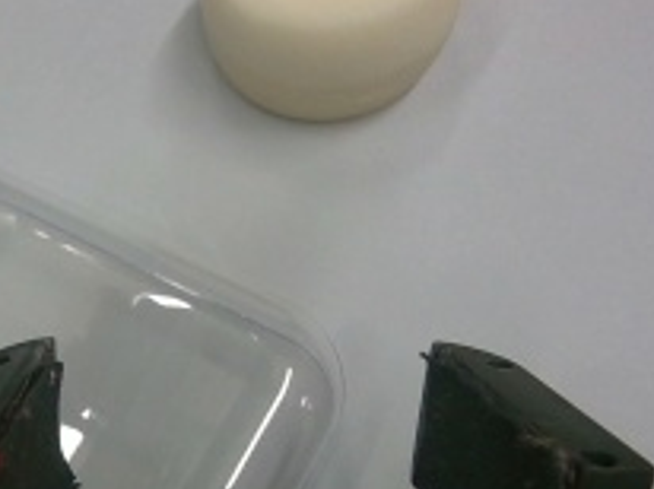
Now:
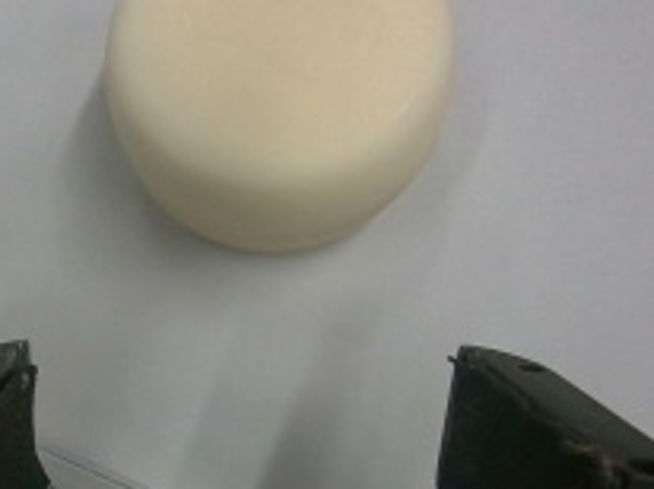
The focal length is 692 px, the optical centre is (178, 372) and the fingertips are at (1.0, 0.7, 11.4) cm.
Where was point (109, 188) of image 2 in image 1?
[194, 72]
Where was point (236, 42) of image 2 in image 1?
out of view
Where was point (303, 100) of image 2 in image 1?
out of view
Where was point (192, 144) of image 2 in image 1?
out of view
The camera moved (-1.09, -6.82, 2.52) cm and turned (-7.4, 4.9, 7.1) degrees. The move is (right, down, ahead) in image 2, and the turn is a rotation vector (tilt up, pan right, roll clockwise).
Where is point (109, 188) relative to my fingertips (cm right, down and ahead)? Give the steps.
Match in image 1: (194, 72)
Lens distortion: small
Corrected for the turn = (194, 72) rotated by (7.4, -4.9, -7.1) degrees = (88, -38)
Parallax in y = -38 - 188 = -226 px
Pixels from centre = -38 - 372 = -410 px
Depth = (focal length * move down - pixels from centre * move ahead) / parallax = (692 * (-6.82) - (-410) * 2.52) / (-226) = (-4719.44 - (-1033.2)) / (-226) = -3686.24 / (-226) = 16.3 cm
Right of the camera = (x - centre x) * depth / focal length = (109 - 178) * 16.3 / 692 = -1.6 cm
Down from the camera = (y - centre y) * depth / focal length = (188 - 372) * 16.3 / 692 = -4.3 cm
From the fingertips = (right, down, depth) - fingertips = (-1.6, -4.3, 16.3) - (1.0, 0.7, 11.4) = (-2.6, -5.0, 4.9) cm
Is that point where the fingertips would close? no
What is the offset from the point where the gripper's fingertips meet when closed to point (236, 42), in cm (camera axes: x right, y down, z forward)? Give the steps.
Match in image 1: out of view, so can't triangulate
Depth by eye ≈ 12.2 cm
Right of the camera = (x - centre x) * depth / focal length = (236 - 178) * 12.2 / 692 = 1.0 cm
Down from the camera = (y - centre y) * depth / focal length = (42 - 372) * 12.2 / 692 = -5.8 cm
From the fingertips = (right, down, depth) - fingertips = (1.0, -5.8, 12.2) - (1.0, 0.7, 11.4) = (0.0, -6.5, 0.8) cm
Is that point where the fingertips would close? no
